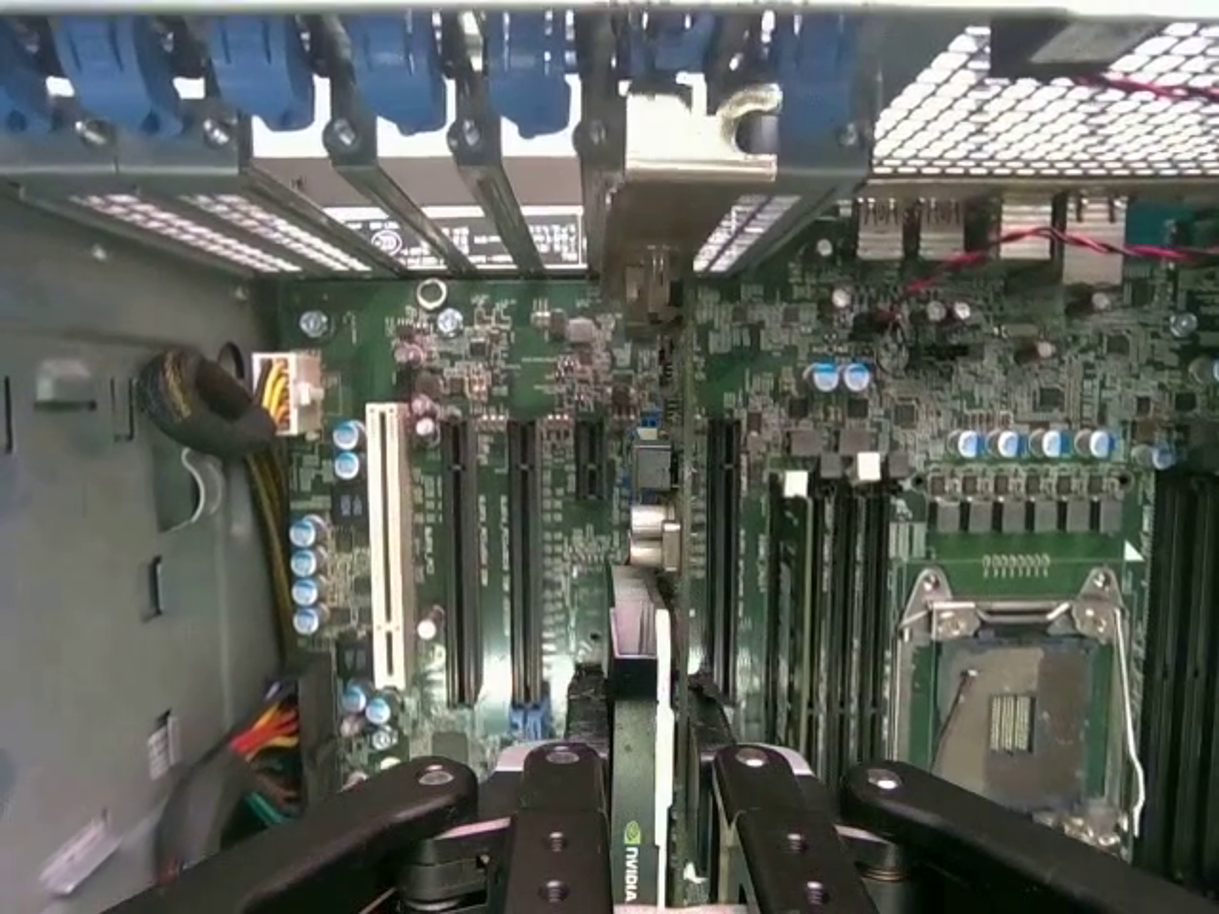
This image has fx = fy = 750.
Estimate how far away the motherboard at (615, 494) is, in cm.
23.9
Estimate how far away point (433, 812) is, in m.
0.091
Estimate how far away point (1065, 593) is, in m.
0.240
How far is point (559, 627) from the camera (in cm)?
23.8
